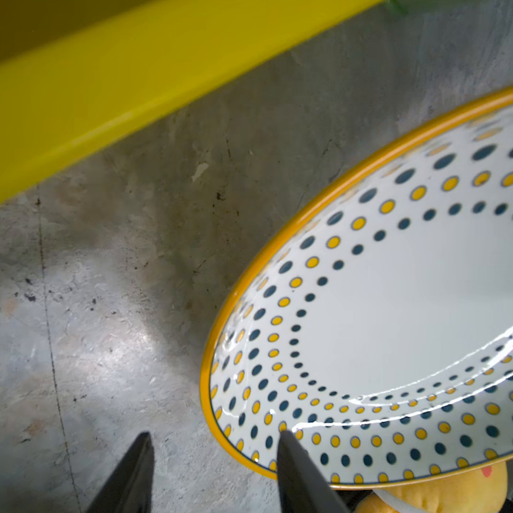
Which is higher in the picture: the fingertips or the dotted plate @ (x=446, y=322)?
the dotted plate @ (x=446, y=322)
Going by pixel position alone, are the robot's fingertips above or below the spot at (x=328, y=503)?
above
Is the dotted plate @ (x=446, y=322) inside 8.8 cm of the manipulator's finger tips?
no
